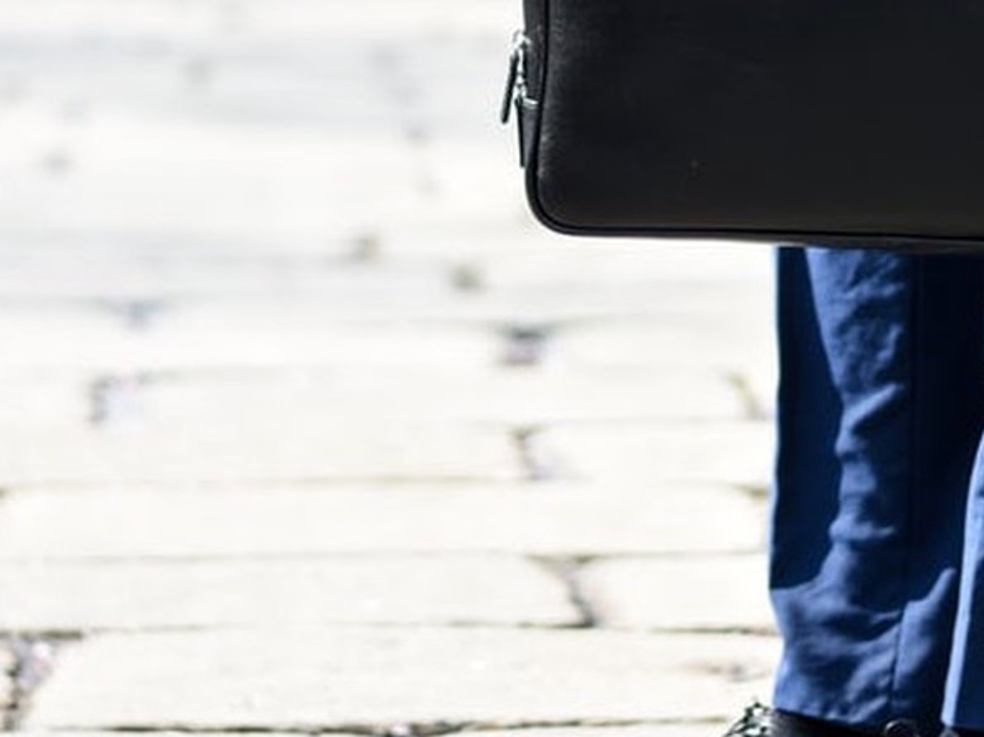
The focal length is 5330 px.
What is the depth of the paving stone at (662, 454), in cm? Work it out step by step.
Edges: (527, 454), (771, 454)
Physical span ≈ 27.8 cm
Span in pixels = 771 − 527 = 244 px
Depth = focal length × physical span / span in pixels = 5330 × 27.8 / 244 = 607.3 cm
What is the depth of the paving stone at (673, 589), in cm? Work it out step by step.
Edges: (578, 592), (767, 592)
Physical span ≈ 18.2 cm
Span in pixels = 767 − 578 = 189 px
Depth = focal length × physical span / span in pixels = 5330 × 18.2 / 189 = 513.3 cm
